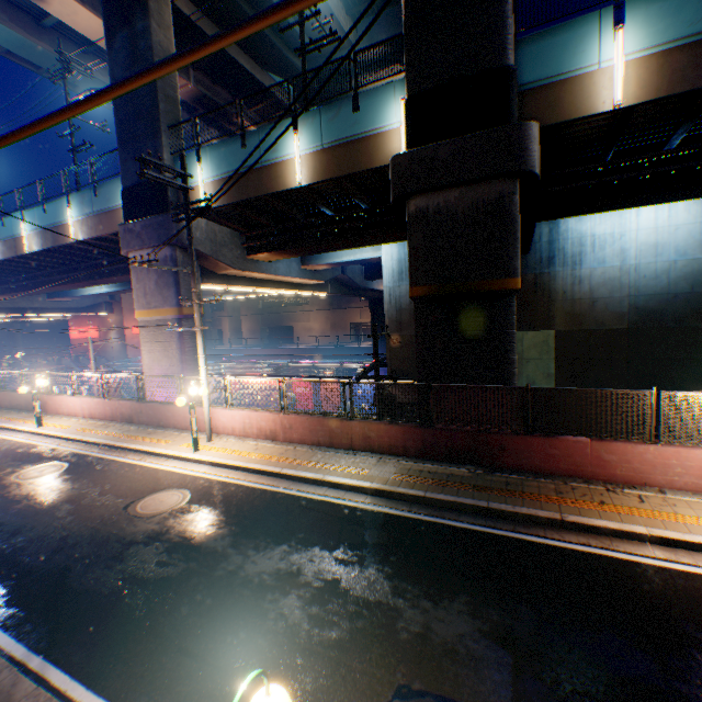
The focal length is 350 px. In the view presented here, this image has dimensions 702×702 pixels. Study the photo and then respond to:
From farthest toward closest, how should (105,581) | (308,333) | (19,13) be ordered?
1. (308,333)
2. (19,13)
3. (105,581)

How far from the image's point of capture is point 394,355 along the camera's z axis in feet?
71.9

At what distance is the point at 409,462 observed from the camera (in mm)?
10078

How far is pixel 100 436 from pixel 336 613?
13367 mm

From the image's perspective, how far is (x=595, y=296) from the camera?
56.5ft

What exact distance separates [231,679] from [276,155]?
15.1 metres

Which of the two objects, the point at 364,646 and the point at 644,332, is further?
the point at 644,332

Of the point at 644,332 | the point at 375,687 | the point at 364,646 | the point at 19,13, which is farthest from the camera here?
the point at 19,13

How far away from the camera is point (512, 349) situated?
10438 mm

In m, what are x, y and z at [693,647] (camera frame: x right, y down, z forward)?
(4.39, 3.80, 4.50)

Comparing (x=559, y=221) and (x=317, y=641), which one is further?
(x=559, y=221)

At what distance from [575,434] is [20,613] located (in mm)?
11305

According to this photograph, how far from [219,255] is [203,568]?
1456cm

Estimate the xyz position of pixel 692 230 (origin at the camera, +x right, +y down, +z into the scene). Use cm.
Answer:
(1507, -530, 1548)

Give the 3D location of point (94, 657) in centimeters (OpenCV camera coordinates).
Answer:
(-351, 421, 482)

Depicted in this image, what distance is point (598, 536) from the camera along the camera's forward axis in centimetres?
670

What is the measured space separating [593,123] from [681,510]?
10626 millimetres

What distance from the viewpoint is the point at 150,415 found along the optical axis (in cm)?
1510

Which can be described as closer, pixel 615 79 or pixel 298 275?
pixel 615 79

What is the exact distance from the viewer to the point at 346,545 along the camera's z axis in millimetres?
6883

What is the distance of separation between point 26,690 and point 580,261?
21904 millimetres

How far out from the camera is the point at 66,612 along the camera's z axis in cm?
562

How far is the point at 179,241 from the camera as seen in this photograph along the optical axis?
1555 centimetres
